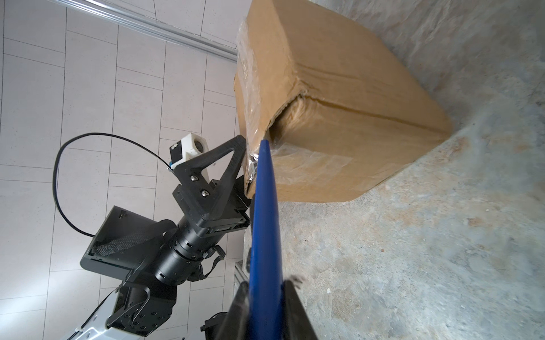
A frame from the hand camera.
Seen from the camera, the blue utility knife @ [264, 220] lies at a depth of 0.08 m.
Seen from the camera, the surface at [46, 150] lies at a depth of 0.54 m.
Seen from the camera, the surface at [439, 176] lies at a depth of 0.18 m.
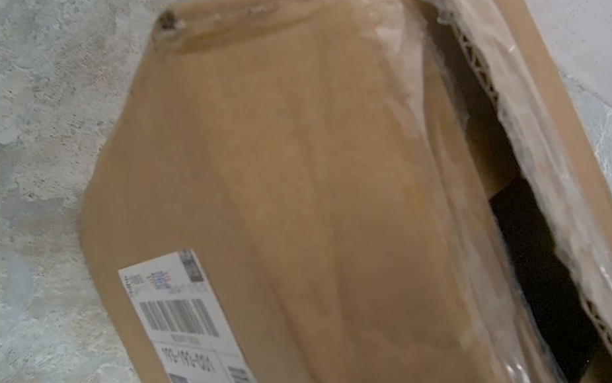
Seen from the camera, the surface at [36, 0] lies at a depth of 0.22 m.
Seen from the camera, the surface at [488, 357] lies at a depth of 0.09 m.
Seen from the camera, the surface at [291, 235] lies at a depth of 0.08 m.
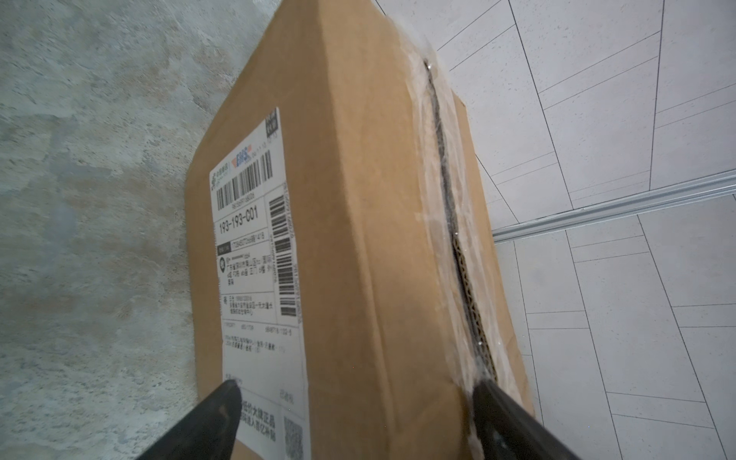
Seen from the camera, the white label @ [255, 246] lies at a depth of 0.11 m.
Seen from the camera, the surface at [638, 352] lies at a depth of 0.53 m.
Seen from the camera, the surface at [587, 410] lies at a depth of 0.55 m.
